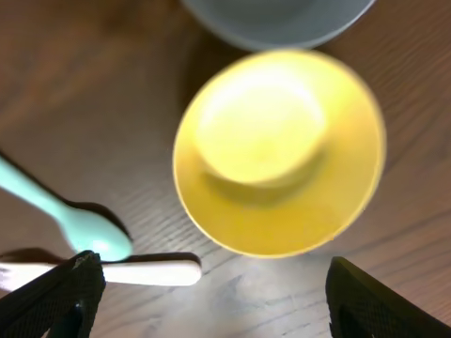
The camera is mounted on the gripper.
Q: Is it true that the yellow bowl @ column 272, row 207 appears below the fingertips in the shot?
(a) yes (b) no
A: b
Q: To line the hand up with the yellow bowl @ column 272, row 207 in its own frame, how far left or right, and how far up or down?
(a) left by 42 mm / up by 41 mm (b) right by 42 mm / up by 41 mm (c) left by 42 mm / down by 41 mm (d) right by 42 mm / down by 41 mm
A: d
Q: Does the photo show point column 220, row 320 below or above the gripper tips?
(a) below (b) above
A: a
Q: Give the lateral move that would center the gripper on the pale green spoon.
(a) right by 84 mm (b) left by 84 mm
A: b
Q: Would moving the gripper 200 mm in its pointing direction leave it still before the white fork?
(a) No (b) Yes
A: a
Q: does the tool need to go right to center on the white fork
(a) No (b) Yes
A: a
